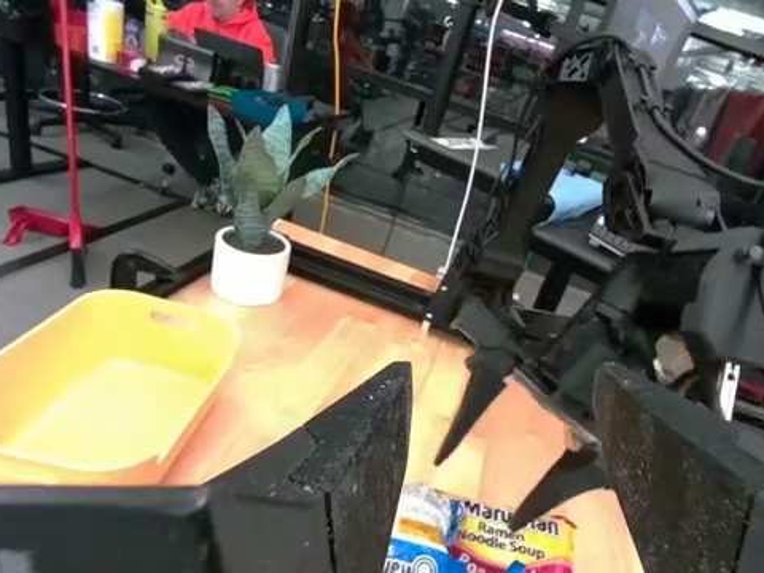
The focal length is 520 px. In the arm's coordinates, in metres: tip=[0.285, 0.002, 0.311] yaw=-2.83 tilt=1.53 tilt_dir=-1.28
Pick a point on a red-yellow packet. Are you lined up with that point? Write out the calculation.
Red-yellow packet: pixel (497, 549)
Spot straight below the gripper: below the picture
Offset right in the picture ~ 0.108 m
Offset up in the picture ~ 0.189 m
Picture right, in the arm's axes = (cos(yaw), sin(yaw)) = (cos(-2.83), sin(-2.83)) = (-0.952, -0.307)
Picture up, in the arm's axes = (-sin(yaw), cos(yaw)) = (0.307, -0.952)
Move = offset right * picture right + offset up * picture up = 0.108 * (-0.952, -0.307) + 0.189 * (0.307, -0.952) = (-0.045, -0.213) m
New position = tip + move = (0.285, 0.002) + (-0.045, -0.213) = (0.240, -0.211) m
Length of the move = sqrt((-0.045)**2 + (-0.213)**2) = 0.218 m
Lined up (within 0.02 m)? 0.218 >= 0.02, so no
